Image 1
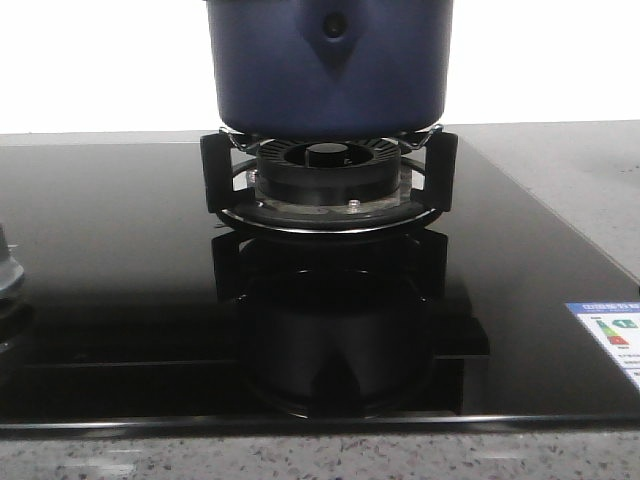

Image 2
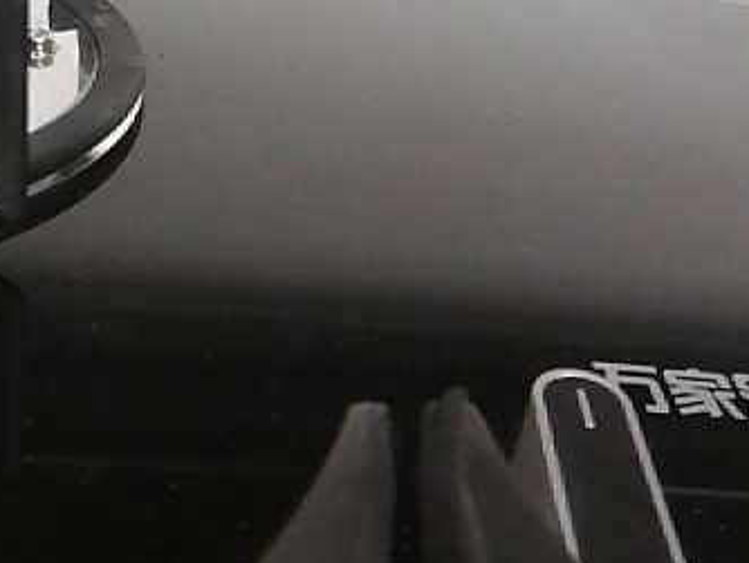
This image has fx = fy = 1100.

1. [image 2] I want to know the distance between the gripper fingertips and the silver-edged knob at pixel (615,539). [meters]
0.045 m.
